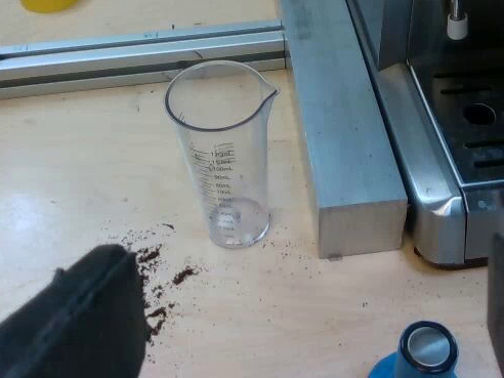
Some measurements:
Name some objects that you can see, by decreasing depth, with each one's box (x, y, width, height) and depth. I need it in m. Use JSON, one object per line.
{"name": "clear plastic measuring cup", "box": [165, 60, 114, 188], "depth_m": 0.357}
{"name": "blue cylindrical object", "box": [369, 321, 89, 57], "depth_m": 0.274}

